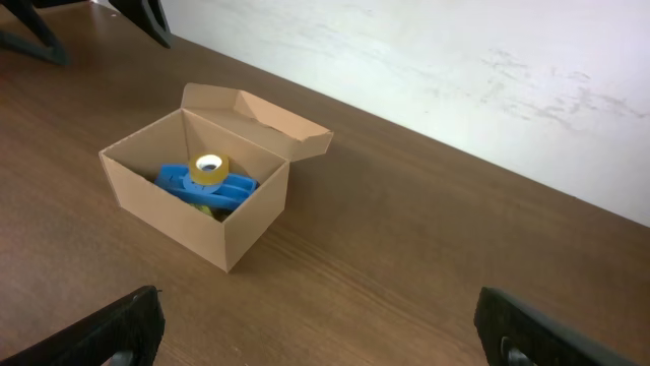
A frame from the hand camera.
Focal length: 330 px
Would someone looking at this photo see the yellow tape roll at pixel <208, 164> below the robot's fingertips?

No.

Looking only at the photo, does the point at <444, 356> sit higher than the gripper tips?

No.

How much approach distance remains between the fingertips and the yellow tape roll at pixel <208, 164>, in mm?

373mm.

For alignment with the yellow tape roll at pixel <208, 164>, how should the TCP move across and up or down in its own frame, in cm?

Left by 17cm, down by 10cm.

